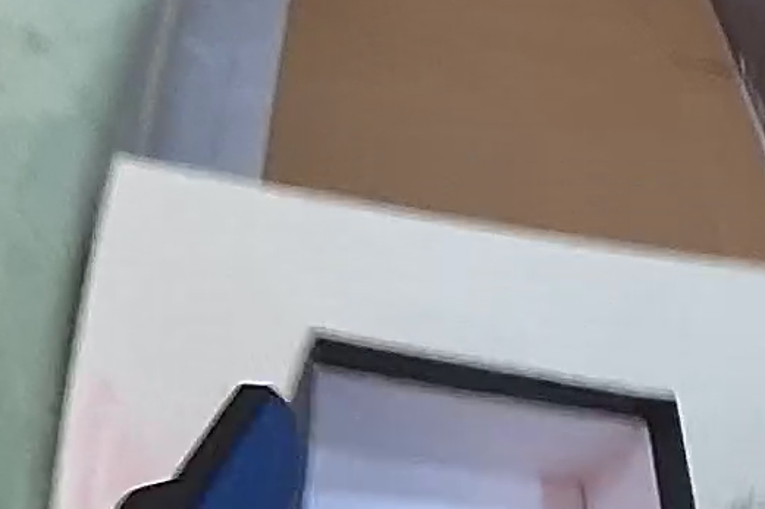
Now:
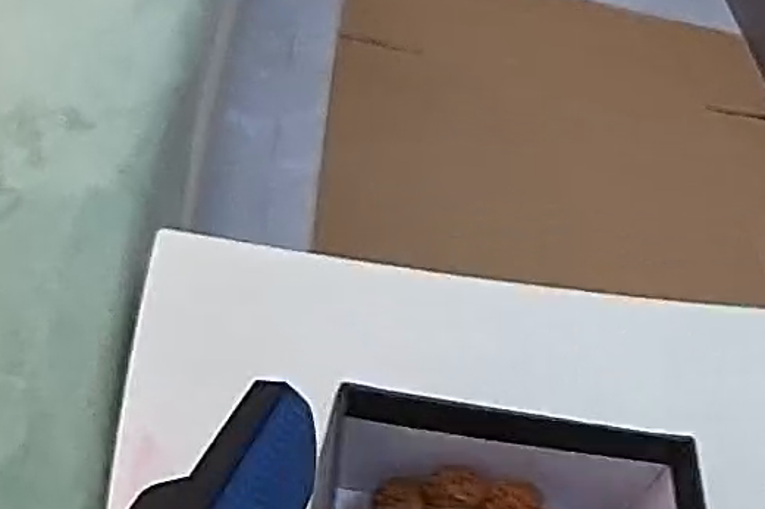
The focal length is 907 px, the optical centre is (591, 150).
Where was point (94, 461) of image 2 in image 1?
[46, 402]
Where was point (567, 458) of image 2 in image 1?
[543, 415]
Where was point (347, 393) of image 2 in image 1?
[317, 340]
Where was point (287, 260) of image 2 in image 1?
[252, 196]
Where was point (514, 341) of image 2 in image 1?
[486, 287]
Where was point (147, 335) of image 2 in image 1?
[106, 271]
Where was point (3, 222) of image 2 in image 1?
out of view
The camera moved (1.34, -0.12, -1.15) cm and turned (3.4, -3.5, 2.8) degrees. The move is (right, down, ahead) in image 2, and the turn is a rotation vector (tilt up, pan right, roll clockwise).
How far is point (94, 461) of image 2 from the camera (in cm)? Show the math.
Match in image 1: (46, 402)
Lens distortion: too large to triangulate
Depth by eye ≈ 24.1 cm
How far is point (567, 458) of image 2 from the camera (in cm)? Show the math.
Match in image 1: (543, 415)
Lens distortion: too large to triangulate
Depth by eye ≈ 24.9 cm
